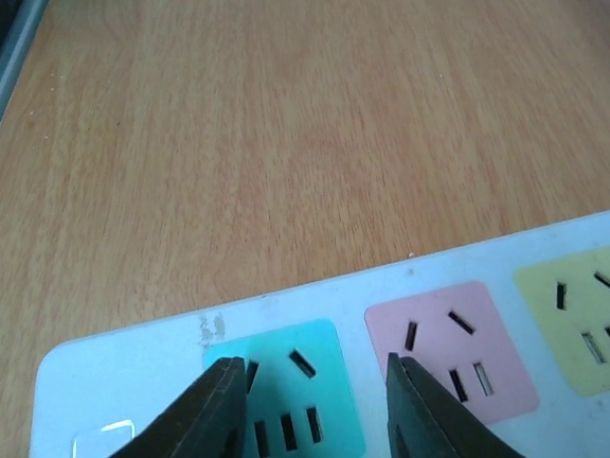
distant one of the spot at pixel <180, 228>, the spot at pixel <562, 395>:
spot at pixel <180, 228>
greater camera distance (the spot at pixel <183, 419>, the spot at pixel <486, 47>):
spot at pixel <486, 47>
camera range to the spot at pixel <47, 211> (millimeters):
168
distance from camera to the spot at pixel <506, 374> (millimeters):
98
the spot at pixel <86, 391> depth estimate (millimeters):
102
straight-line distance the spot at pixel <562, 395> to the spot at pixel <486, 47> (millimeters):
172
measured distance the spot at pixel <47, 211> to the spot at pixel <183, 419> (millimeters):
139
